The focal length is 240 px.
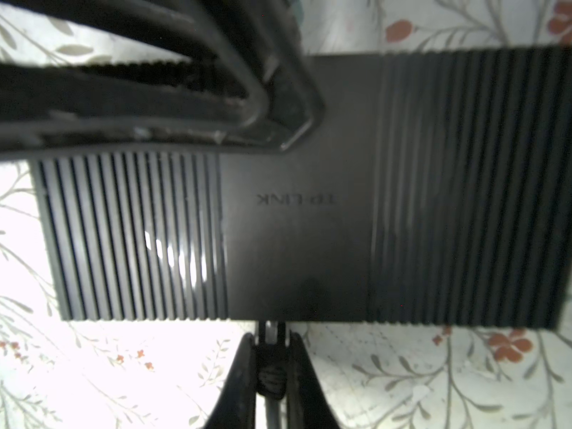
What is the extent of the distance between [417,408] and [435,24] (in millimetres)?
137

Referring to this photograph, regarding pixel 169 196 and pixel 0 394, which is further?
pixel 0 394

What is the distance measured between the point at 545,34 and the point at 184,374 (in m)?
0.17

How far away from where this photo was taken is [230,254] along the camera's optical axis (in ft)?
0.21

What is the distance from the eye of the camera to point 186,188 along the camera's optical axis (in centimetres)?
6.3

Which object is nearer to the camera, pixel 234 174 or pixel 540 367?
pixel 234 174

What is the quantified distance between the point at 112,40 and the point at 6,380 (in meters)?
0.15

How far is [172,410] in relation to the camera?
10.9 cm

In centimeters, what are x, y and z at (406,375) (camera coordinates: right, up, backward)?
(5.0, -6.3, -10.4)

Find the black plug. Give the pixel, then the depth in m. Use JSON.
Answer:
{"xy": [271, 374], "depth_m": 0.073}

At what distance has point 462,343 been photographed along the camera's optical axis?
0.10 metres

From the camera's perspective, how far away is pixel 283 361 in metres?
0.08

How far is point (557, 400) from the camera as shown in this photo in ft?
0.35

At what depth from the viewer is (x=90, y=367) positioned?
0.343ft

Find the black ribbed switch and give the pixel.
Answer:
(299, 230)

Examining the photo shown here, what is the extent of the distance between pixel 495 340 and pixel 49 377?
0.632 ft

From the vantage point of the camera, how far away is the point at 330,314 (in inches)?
2.69

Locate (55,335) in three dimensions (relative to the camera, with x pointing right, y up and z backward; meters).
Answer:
(-0.102, -0.050, -0.101)
